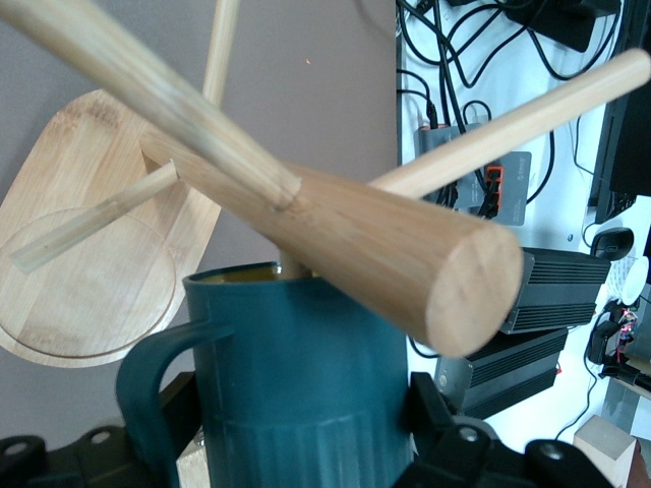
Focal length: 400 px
Out of the peg at 254,162 and the spot at pixel 77,347, which one is the farther away?
the spot at pixel 77,347

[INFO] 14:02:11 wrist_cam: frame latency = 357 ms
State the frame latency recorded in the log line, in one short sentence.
The frame latency is 357 ms.

Based on this photo, what's the distance between the spot at pixel 77,347 and the peg at 254,162?
29.4 cm

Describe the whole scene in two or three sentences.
A teal mug sits between the black jaws of a gripper, in front of a wooden stand with a thick post, several pegs and a rounded base. The stand is on a grey surface. On the right, a white surface holds a tangle of black cables, dark finned boxes and other electronic equipment.

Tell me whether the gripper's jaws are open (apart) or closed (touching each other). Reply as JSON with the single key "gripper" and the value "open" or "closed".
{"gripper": "open"}

